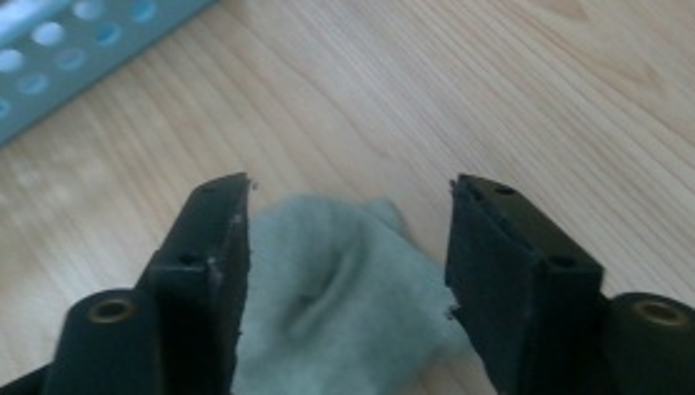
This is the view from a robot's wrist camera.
The depth at the spot at (378, 198) is 7.3 in.
For the spot at (106, 353) versus the spot at (403, 213), closer to the camera is the spot at (106, 353).
Checking the spot at (256, 363) against the spot at (333, 193), the one with less depth is the spot at (256, 363).
The depth of the spot at (423, 21) is 8.3 in.
The camera is separated from the spot at (48, 356) by 6.7 in.
Going straight from the spot at (48, 356) to the spot at (423, 21) covers 7.0 in.
The spot at (106, 353) lies at a distance from the spot at (333, 193) of about 5.2 in.
